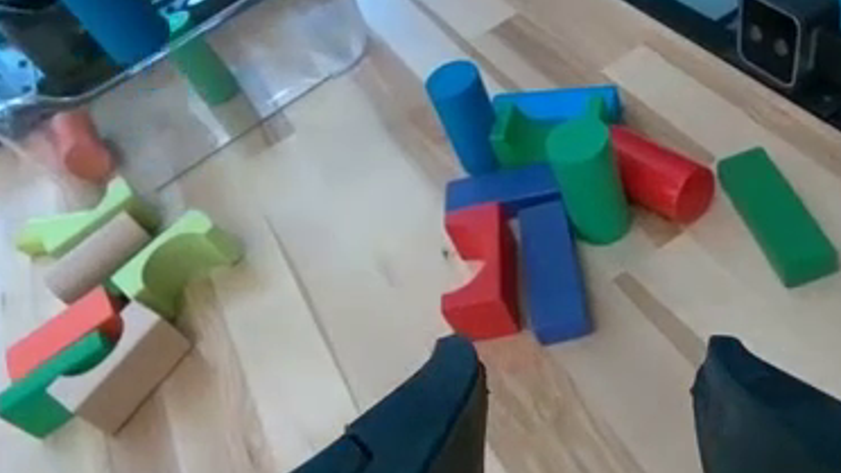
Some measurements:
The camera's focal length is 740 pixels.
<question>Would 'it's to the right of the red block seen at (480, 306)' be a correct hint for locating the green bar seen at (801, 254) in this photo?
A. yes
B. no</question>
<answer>A. yes</answer>
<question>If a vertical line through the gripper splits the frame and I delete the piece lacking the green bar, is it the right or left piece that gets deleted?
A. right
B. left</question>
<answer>B. left</answer>
